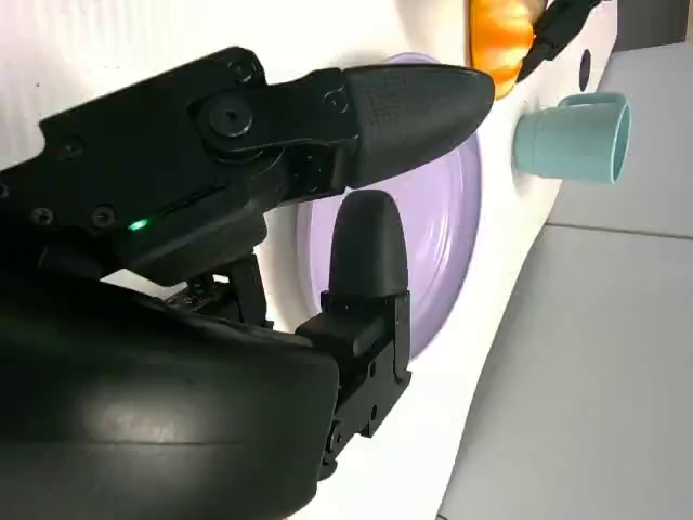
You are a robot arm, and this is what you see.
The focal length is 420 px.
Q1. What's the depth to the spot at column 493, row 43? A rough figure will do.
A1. 13in.

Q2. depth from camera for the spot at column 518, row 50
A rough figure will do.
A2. 13in.

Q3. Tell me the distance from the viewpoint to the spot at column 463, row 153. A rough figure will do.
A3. 13in.

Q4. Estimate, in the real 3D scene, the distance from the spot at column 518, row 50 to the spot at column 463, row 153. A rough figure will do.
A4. 4in.

